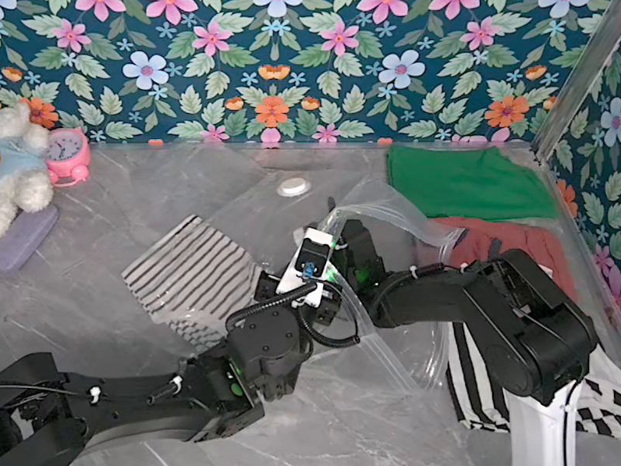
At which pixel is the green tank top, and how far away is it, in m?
(451, 183), 1.158 m
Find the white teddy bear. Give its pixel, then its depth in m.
(12, 173), 1.078 m
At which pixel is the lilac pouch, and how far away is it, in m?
(26, 231), 1.045 m
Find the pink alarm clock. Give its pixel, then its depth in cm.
(69, 151), 118.8 cm
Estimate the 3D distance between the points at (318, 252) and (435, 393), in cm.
43.4
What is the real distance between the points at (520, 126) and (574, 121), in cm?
10.2
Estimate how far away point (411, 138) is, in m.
1.254
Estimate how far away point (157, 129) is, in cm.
123.2
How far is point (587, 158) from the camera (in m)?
1.124
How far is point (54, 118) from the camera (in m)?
1.207
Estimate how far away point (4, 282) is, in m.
1.015
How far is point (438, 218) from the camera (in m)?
1.094
